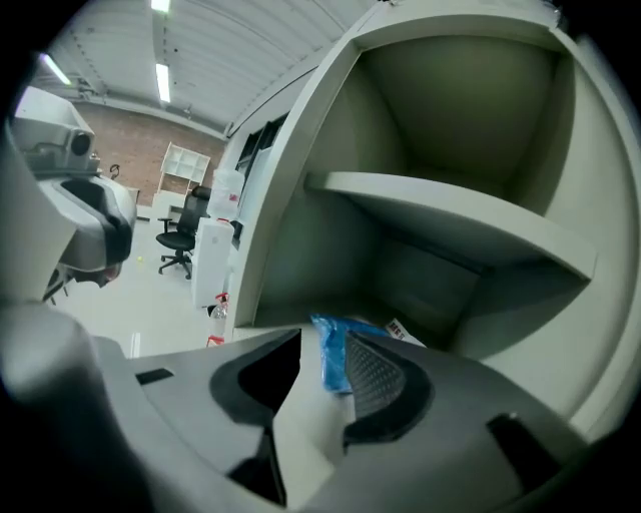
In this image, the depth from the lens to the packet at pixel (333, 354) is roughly 15.2 centimeters.
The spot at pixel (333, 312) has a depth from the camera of 28.9 centimeters.
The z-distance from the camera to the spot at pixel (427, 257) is 38.2 centimeters.
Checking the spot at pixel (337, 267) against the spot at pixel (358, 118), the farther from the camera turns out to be the spot at pixel (337, 267).
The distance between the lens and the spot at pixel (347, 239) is 30.8 centimeters.
